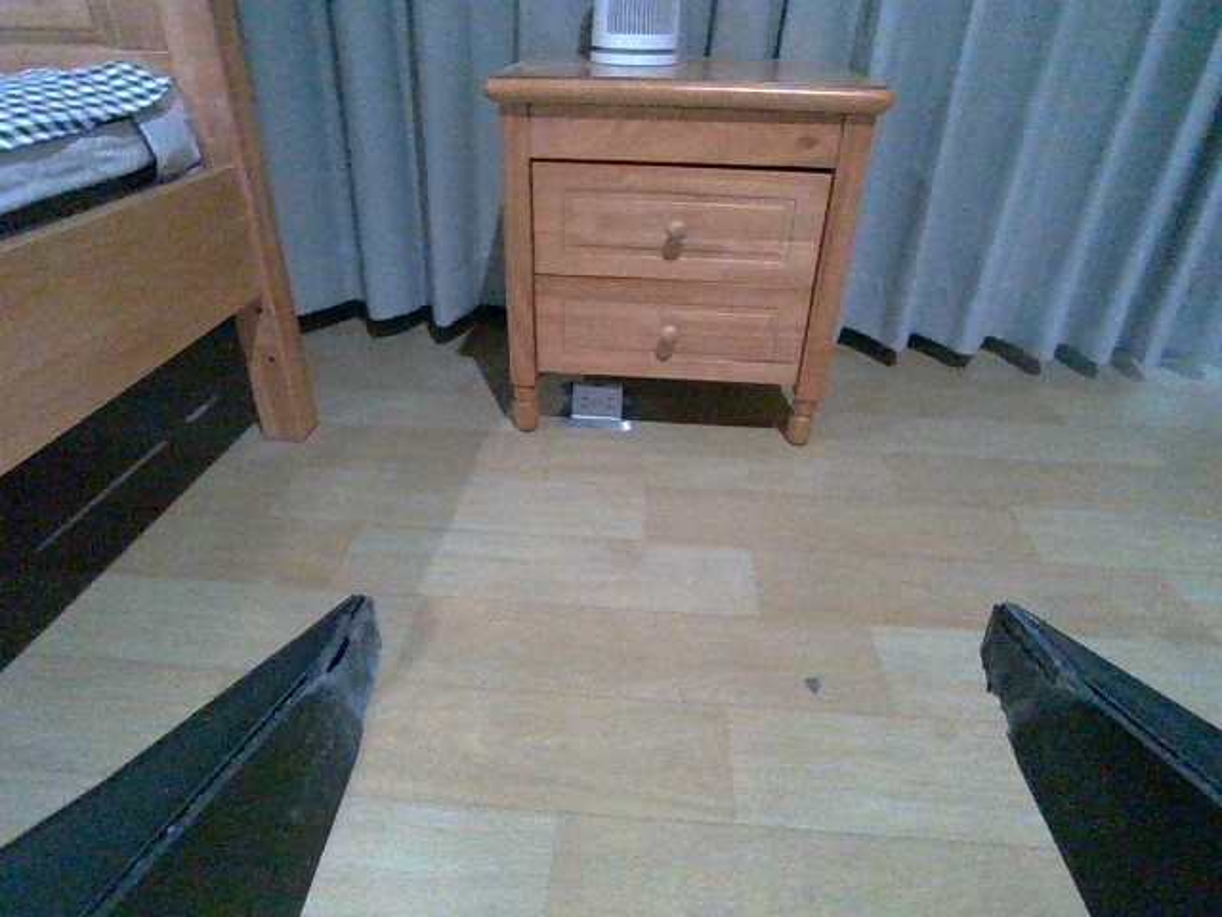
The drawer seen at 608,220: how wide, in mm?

Roughly 138 mm

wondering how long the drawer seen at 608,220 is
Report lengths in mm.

Roughly 364 mm

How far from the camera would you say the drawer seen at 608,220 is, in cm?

Roughly 97.5 cm

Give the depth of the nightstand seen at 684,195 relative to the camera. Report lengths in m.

Roughly 0.954 m

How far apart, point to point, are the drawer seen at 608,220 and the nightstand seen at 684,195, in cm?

Roughly 10.1 cm

